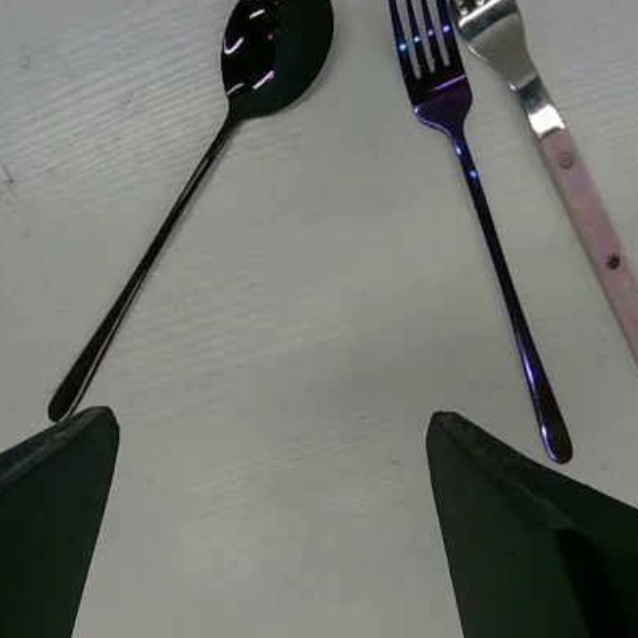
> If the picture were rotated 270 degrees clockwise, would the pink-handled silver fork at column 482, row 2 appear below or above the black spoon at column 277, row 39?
Above
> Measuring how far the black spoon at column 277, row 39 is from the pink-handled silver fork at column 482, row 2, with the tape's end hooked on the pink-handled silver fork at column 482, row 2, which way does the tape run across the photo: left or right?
Left
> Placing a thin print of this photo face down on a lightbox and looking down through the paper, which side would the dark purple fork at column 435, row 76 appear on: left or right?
Left
